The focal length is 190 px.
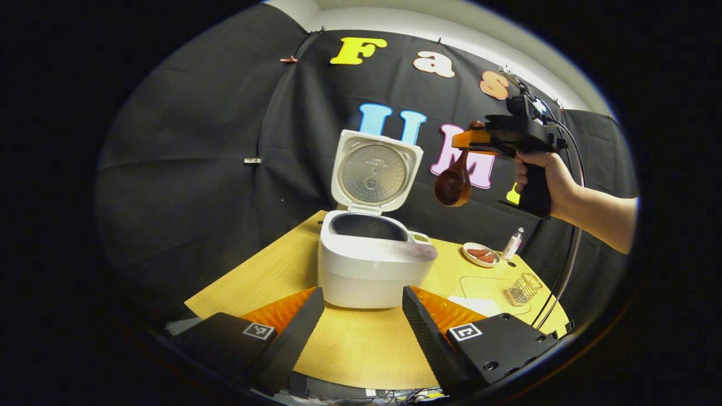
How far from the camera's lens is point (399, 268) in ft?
0.952

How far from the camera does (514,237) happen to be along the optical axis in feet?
1.994

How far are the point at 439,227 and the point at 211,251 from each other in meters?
1.112

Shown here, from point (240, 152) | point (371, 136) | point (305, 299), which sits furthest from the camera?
point (240, 152)

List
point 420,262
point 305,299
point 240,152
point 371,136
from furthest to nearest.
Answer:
point 240,152 > point 371,136 > point 420,262 > point 305,299

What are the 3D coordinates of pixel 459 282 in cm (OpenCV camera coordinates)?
(31.0, 28.4, 46.0)

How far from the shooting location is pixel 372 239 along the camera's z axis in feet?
1.064

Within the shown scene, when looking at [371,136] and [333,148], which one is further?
[333,148]

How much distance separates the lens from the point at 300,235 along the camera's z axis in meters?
0.596

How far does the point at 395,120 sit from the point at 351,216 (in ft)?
1.843

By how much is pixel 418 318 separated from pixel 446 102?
0.969 metres

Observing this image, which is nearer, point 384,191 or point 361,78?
point 384,191

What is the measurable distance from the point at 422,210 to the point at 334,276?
24.85 inches

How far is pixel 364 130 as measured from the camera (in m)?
0.778

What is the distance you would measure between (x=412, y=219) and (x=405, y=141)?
1.352ft

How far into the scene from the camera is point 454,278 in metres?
0.485

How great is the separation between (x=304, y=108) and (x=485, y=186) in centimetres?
100.1

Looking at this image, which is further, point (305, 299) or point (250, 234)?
point (250, 234)

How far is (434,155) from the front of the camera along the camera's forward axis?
2.479ft

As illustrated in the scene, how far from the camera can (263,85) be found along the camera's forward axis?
2.065 ft

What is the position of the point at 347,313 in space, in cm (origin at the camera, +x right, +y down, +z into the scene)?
(-2.8, 25.6, 31.0)

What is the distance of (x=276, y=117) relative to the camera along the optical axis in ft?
2.522

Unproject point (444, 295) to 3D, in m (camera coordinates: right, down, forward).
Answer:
(0.228, 0.286, 0.396)
